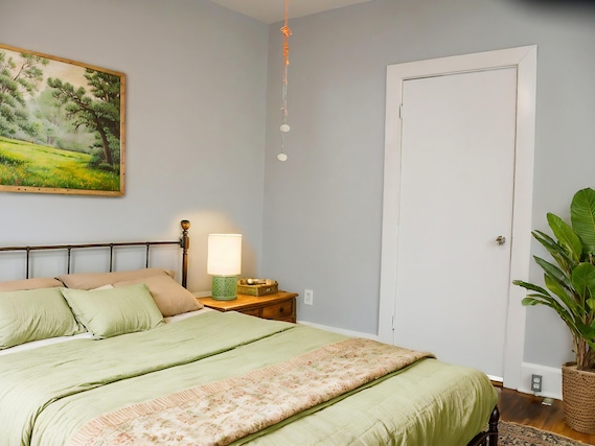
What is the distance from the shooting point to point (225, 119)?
4272 millimetres

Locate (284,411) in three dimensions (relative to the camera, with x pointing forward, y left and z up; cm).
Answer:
(164, 4, -61)

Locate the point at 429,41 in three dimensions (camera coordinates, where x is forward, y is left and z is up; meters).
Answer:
(3.79, -0.98, 1.35)

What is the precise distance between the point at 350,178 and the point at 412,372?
2232 millimetres

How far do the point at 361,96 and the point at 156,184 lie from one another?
5.80ft

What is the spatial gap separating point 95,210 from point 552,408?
3.17m

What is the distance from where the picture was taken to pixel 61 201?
3166mm

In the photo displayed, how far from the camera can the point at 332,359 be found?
2276 mm

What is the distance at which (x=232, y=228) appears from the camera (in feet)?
14.4

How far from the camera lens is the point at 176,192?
12.8 feet

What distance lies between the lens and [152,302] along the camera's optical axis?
291 centimetres

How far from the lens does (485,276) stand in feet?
11.7

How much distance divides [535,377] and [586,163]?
4.62ft

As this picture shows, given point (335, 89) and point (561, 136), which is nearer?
point (561, 136)

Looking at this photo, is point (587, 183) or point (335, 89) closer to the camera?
point (587, 183)

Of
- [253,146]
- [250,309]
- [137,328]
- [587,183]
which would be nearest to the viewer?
[137,328]

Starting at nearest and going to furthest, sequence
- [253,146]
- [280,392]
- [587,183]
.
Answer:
[280,392] → [587,183] → [253,146]

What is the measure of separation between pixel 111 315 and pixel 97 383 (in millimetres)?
795

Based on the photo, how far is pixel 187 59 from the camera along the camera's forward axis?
12.9 ft

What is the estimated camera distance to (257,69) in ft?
15.0

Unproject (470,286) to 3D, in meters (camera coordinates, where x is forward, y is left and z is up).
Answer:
(3.63, -1.22, -0.45)

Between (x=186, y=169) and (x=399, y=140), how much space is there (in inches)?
65.7

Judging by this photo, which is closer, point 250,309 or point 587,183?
point 587,183
